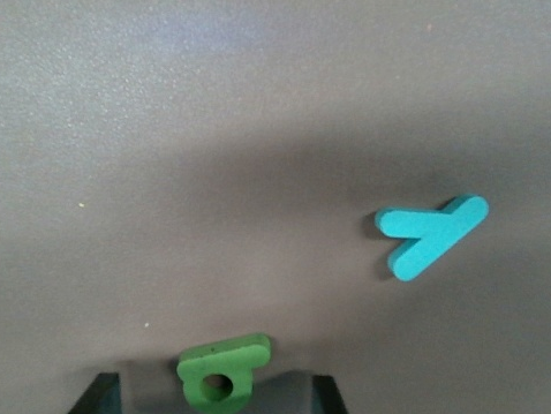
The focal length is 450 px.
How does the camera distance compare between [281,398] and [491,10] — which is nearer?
[491,10]

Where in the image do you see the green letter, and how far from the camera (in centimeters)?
(221, 374), 14.7 centimeters

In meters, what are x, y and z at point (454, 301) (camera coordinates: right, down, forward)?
(0.060, 0.032, 0.153)

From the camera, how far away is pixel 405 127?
0.142 meters

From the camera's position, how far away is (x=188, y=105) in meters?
0.139

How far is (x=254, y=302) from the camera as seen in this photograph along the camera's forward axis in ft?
0.495

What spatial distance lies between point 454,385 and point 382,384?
0.026 meters

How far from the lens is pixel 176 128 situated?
14.0 centimetres

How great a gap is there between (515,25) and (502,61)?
0.010 m

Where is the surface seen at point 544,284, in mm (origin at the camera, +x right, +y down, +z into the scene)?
(90, 26, 152)

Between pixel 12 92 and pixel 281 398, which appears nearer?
pixel 12 92

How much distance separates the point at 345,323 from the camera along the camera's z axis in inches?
6.03

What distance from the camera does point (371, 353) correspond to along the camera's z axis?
15.5cm

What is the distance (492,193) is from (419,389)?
0.238 ft

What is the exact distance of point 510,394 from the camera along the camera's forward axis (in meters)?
0.159

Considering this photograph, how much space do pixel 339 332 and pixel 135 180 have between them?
8.6cm

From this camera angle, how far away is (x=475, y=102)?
0.465ft
